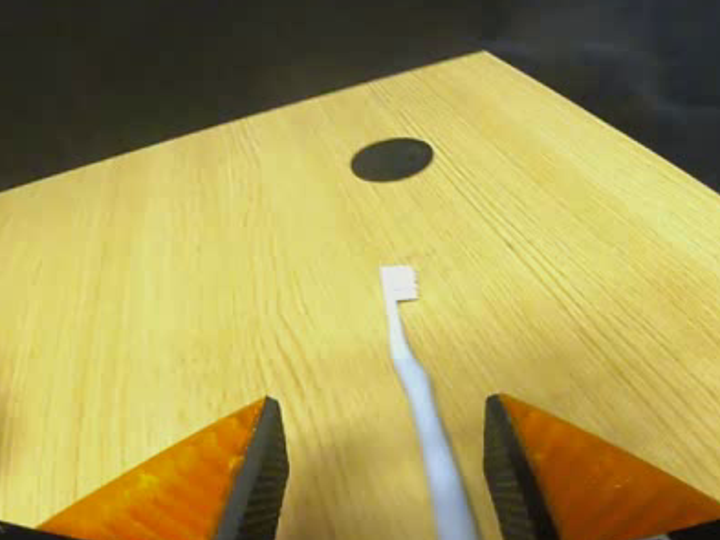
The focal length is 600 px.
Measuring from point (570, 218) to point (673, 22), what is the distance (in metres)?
0.257

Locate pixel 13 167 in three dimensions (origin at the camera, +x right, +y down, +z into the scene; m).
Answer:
(-0.242, -0.069, 0.352)

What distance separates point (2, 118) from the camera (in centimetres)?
32.0

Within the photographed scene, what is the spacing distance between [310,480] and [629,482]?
0.381ft

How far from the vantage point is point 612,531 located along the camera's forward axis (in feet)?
0.282

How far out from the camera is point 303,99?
0.393 meters

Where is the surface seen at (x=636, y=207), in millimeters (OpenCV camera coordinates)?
(131, -28, 255)

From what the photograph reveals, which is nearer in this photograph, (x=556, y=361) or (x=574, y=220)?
(x=556, y=361)

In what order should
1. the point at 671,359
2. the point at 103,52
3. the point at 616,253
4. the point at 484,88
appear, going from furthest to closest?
the point at 484,88 → the point at 103,52 → the point at 616,253 → the point at 671,359

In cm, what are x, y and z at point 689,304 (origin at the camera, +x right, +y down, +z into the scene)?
(12.8, 2.1, 20.5)

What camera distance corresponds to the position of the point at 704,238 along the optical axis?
0.228 meters

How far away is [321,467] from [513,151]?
8.56 inches

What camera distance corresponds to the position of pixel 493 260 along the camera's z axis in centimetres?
25.3

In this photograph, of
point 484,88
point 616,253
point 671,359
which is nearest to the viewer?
point 671,359

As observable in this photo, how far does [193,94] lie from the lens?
14.13 inches

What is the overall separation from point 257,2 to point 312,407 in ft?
0.869

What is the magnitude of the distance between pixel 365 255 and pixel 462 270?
1.85 inches

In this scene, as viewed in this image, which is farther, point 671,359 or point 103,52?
point 103,52

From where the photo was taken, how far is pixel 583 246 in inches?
9.65

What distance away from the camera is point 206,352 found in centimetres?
24.6

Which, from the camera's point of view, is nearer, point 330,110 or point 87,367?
point 87,367

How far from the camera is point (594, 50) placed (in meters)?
0.399

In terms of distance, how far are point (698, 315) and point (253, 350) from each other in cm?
17.8
